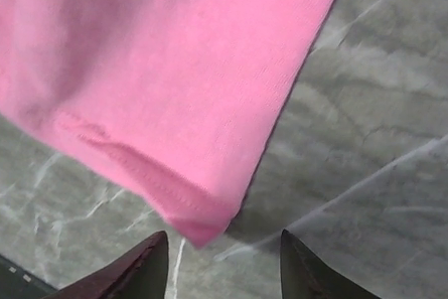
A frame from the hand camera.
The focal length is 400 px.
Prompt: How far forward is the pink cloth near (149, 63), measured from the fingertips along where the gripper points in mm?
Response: Estimated 32 mm.

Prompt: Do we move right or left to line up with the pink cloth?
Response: Left!

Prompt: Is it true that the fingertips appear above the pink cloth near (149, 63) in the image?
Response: No.

